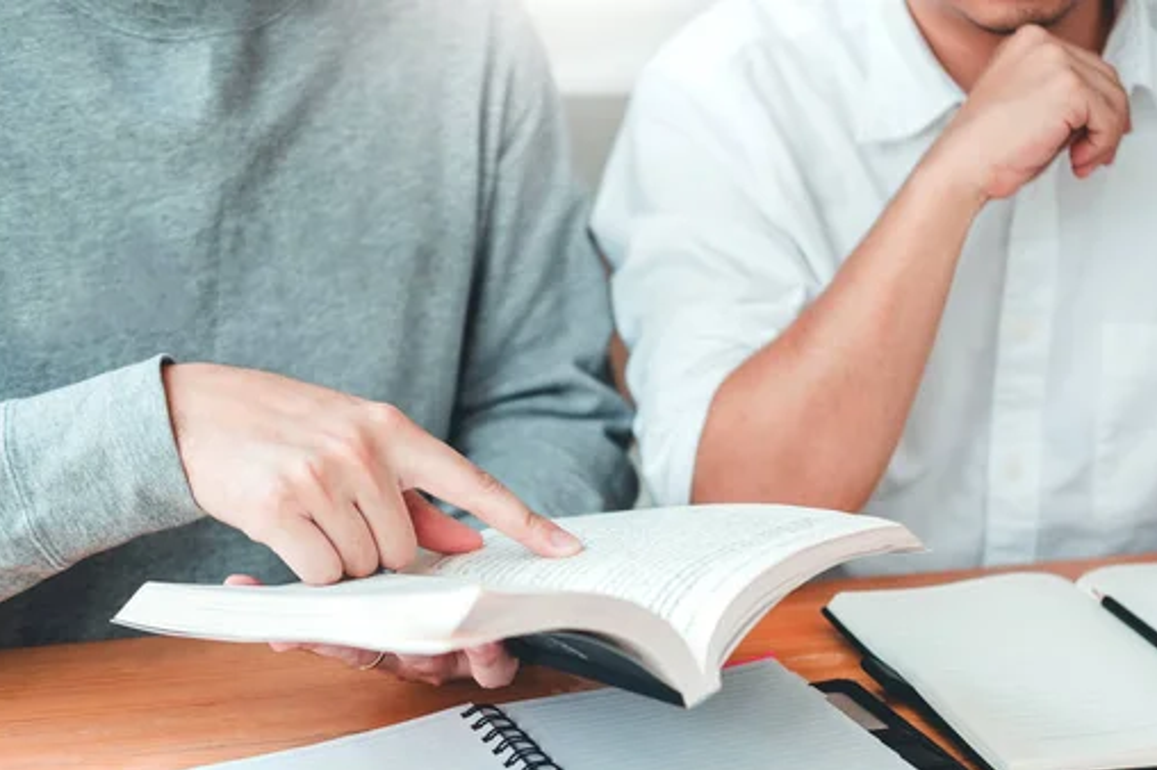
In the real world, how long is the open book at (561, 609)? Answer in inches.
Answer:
I'd put the open book at (561, 609) at 11 inches.
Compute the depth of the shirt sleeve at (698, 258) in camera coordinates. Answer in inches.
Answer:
Roughly 48 inches.
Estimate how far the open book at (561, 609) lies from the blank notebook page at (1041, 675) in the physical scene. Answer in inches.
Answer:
My estimate is 11 inches.
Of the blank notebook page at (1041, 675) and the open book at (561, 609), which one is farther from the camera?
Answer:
The blank notebook page, it's more distant.
